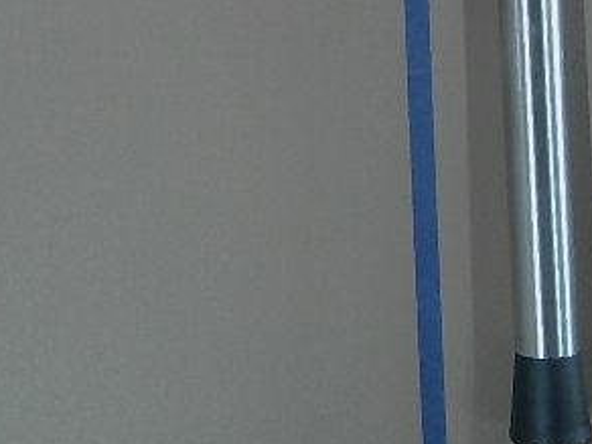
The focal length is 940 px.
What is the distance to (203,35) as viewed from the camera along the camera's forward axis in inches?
14.75

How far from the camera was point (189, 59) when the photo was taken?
1.234 ft

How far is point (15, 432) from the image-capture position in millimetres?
399

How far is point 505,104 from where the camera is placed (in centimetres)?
36.6

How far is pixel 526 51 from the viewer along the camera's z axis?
35.6 centimetres

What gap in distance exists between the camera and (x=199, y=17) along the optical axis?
37.4 centimetres

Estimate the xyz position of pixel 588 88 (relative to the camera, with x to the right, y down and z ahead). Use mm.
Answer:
(118, -53, 369)

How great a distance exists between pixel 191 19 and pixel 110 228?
0.090m

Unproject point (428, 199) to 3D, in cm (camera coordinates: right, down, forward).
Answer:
(5.3, -0.9, 37.8)

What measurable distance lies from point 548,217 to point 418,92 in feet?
0.233

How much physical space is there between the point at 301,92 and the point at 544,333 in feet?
0.439

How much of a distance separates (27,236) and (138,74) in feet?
0.259

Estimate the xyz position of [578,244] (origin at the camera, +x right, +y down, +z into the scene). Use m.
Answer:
(0.114, 0.009, 0.378)

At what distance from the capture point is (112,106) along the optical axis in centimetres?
38.0

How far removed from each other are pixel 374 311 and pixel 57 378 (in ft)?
0.426

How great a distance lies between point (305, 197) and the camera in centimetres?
38.1

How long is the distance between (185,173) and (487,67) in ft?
0.421

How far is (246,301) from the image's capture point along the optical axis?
1.270 feet
